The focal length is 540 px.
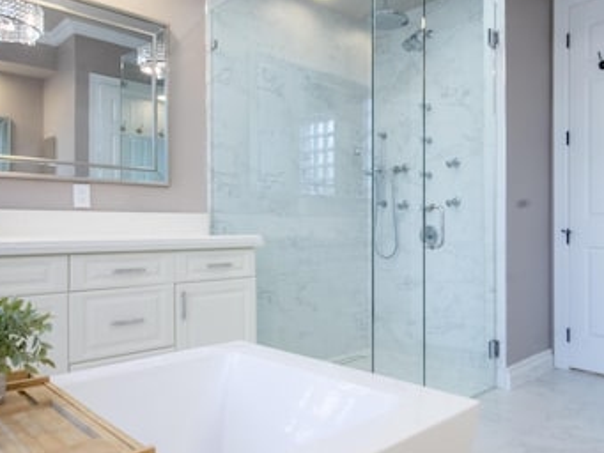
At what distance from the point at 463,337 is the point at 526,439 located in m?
0.96

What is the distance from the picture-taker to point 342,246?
11.5ft

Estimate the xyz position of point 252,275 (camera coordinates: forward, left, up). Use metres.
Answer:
(2.72, 0.23, -0.24)

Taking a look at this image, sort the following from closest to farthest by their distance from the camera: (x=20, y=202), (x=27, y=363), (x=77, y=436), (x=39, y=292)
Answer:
(x=77, y=436), (x=27, y=363), (x=39, y=292), (x=20, y=202)

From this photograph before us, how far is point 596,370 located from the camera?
3.17 metres

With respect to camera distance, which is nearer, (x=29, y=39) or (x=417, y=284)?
(x=29, y=39)

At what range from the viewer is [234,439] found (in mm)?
1208

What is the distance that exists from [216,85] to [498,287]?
2.00 metres

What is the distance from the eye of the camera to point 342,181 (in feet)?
11.5

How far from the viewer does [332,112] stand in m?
3.50

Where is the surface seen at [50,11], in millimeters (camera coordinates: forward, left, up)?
(2612, 1115, 973)

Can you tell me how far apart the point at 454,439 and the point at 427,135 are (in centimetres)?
248

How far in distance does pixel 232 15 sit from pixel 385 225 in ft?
5.03

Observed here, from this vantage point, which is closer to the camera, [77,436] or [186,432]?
[77,436]

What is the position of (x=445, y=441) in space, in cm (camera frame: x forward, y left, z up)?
(85, -23, -35)

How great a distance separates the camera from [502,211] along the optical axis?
3.02 m

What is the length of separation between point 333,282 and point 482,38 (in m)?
1.75

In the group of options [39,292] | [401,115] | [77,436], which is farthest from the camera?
[401,115]

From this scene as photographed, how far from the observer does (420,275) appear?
3171 mm

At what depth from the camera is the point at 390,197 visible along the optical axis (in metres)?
3.26

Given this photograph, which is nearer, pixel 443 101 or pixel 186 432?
pixel 186 432

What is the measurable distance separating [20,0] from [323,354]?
2.39m

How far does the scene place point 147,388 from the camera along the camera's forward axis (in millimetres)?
1184
